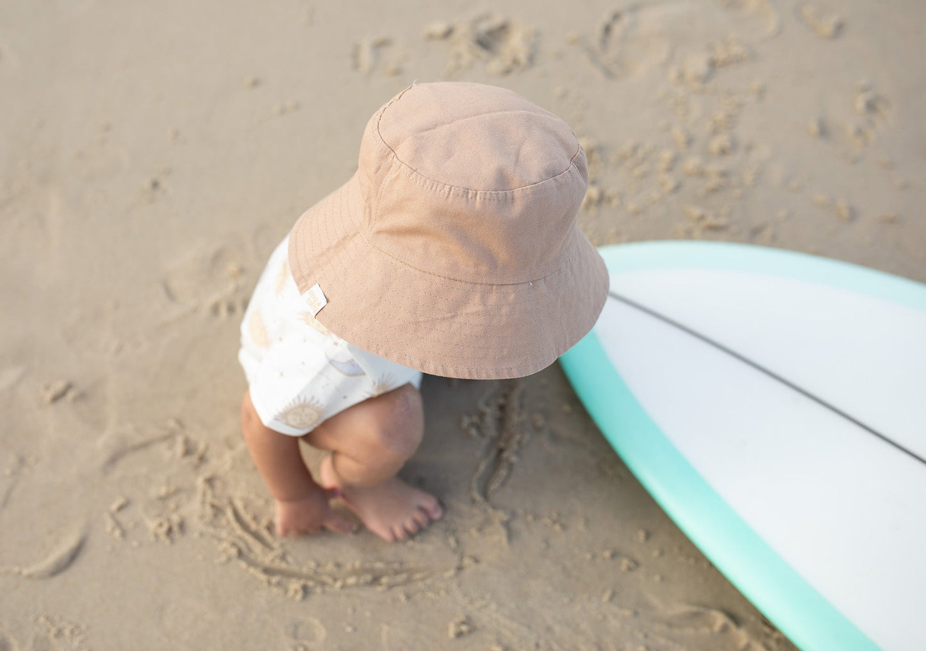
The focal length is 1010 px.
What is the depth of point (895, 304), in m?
1.158
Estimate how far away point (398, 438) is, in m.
0.972
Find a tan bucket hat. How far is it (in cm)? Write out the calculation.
Pixel: (455, 238)
Edges: (322, 321), (584, 155)
Size in pixels = sqrt((584 - 322)**2 + (321 - 155)**2) = 310 px
Actual size ~ 25.0 cm
Distance from the camera = focal length * actual size / size in pixels = 1010 * 25.0 / 310 = 81.5 cm
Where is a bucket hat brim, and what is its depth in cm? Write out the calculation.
Pixel: (441, 302)
Edges: (291, 266), (586, 332)
Size in pixels = sqrt((586 - 291)**2 + (332 - 266)**2) = 302 px
Actual size ~ 24.8 cm
Distance from the camera = focal length * actual size / size in pixels = 1010 * 24.8 / 302 = 82.9 cm
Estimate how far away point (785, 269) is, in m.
1.207
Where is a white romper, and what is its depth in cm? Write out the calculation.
Pixel: (305, 357)
Edges: (251, 296), (349, 405)
Size in pixels = sqrt((349 - 251)**2 + (405 - 296)**2) = 147 px
Actual size ~ 13.2 cm
Distance from the camera = focal length * actual size / size in pixels = 1010 * 13.2 / 147 = 90.7 cm
